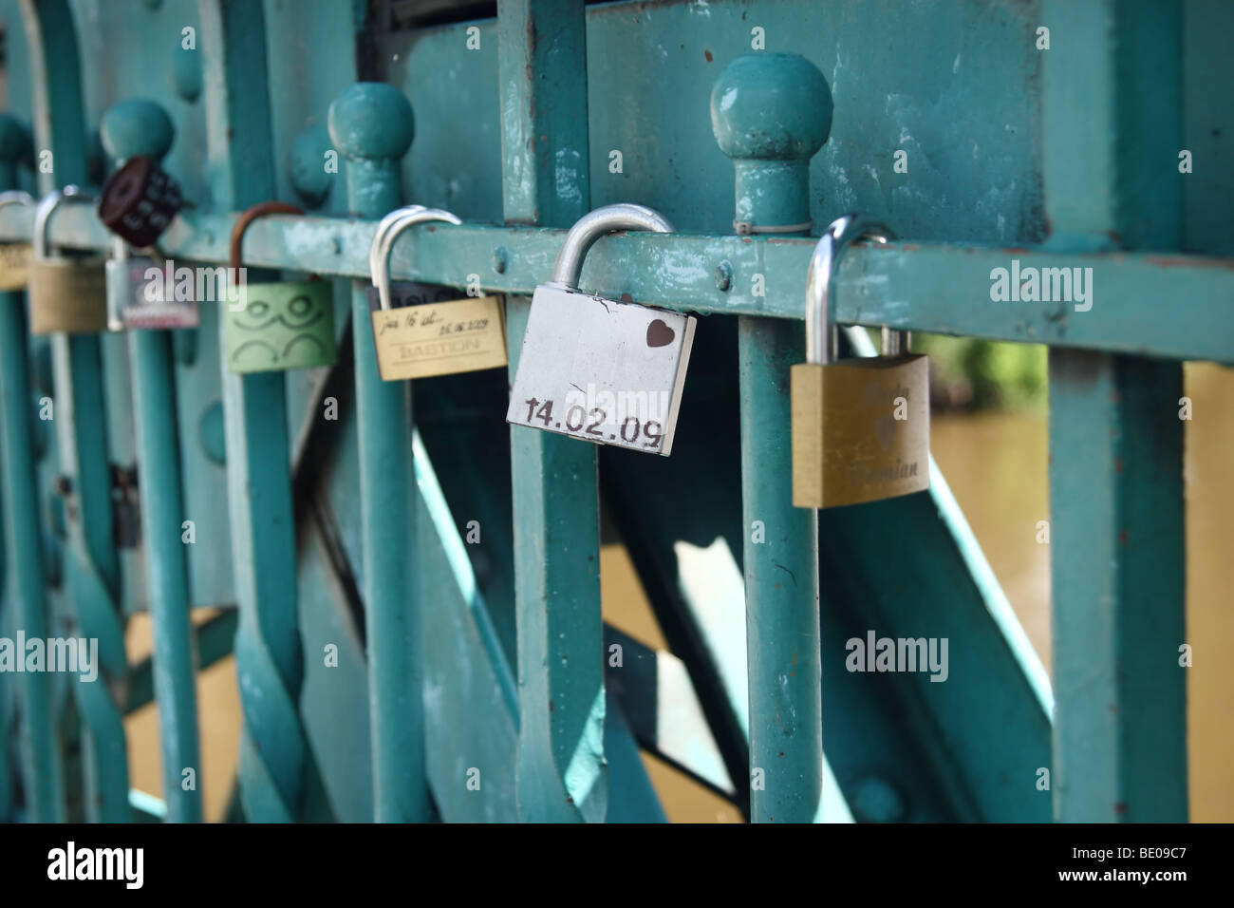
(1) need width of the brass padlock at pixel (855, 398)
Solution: around 0.037 m
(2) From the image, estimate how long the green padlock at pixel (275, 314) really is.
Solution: around 0.067 m
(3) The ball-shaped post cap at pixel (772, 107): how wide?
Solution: around 0.035 m
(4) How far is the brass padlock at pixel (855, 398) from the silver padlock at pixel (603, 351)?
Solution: around 0.095 m
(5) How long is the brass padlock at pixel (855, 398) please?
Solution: around 0.077 m
